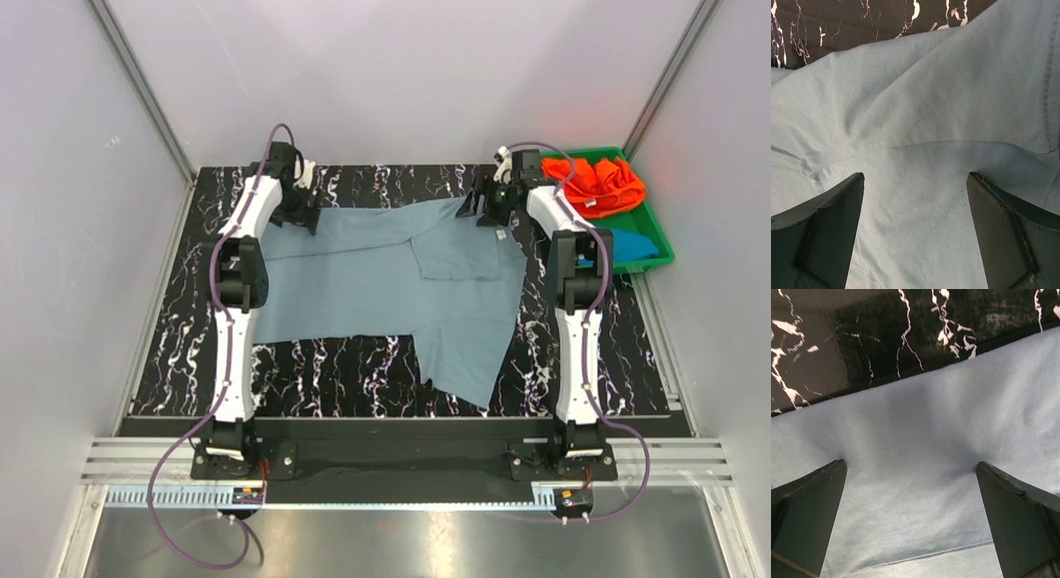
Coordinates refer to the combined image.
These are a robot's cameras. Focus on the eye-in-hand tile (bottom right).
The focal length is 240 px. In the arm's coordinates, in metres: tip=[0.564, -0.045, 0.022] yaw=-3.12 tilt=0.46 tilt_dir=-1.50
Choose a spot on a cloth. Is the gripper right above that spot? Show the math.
Cloth: pixel (919, 439)
Where the gripper would land: (911, 464)
Gap right in the picture ≈ 0.004 m
Gap up in the picture ≈ 0.018 m
Picture right, in the arm's axes = (cos(yaw), sin(yaw)) = (cos(-3.12), sin(-3.12)) = (-1.000, -0.022)
Picture up, in the arm's axes = (-sin(yaw), cos(yaw)) = (0.022, -1.000)
Move = gap right × picture right + gap up × picture up = 0.004 × (-1.000, -0.022) + 0.018 × (0.022, -1.000) = (-0.004, -0.018) m
Target = tip + move = (0.564, -0.045) + (-0.004, -0.018) = (0.560, -0.063) m
Distance to move = √((-0.004)² + (-0.018)²) = 0.018 m
Lined up (within 0.02 m)? 0.018 < 0.02, so yes
